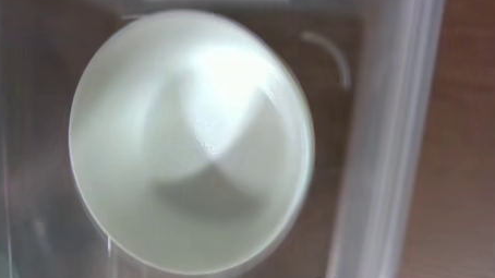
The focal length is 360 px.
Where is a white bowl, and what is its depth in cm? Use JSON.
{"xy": [190, 131], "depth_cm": 19.8}
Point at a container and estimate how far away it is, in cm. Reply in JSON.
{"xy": [350, 27], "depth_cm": 19.2}
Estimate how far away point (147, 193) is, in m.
0.207
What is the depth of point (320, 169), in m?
0.211
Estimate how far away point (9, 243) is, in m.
0.199
